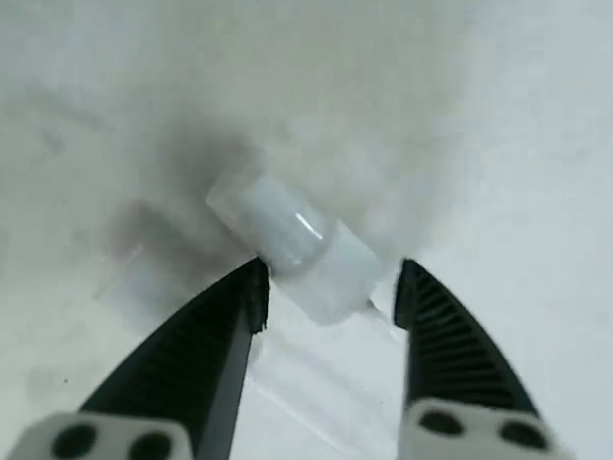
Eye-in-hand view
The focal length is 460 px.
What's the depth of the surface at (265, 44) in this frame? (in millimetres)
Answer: 110
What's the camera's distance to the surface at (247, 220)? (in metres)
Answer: 0.128
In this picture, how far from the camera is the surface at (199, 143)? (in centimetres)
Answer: 11.8
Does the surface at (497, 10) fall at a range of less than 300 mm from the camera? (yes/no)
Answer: yes
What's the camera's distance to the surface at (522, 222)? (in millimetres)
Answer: 142
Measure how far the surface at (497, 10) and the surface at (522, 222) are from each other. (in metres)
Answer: 0.062
